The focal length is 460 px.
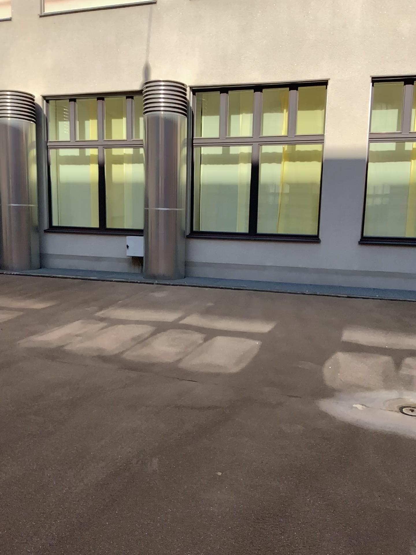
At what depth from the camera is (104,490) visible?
2387mm

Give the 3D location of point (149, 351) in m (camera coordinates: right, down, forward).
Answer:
(-0.60, 0.76, 4.68)

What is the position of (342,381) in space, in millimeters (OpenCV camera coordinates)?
(1165, 923, 4055)

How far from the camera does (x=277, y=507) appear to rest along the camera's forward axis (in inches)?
90.5

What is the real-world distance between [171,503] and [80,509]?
437 millimetres

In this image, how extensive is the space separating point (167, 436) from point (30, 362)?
1.88 meters

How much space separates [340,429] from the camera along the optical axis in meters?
3.21

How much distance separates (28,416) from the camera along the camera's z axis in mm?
3191

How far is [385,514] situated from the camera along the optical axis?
228cm

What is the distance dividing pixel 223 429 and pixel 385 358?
7.19ft

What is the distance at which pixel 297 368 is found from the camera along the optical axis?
14.2 ft

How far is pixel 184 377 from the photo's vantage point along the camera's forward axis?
4.04 m

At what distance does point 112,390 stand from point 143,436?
31.6 inches

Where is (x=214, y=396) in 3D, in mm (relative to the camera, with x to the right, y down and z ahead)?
(44, 954, 3668)

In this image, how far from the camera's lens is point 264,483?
2.50m

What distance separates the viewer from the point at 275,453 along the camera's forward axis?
2.83m
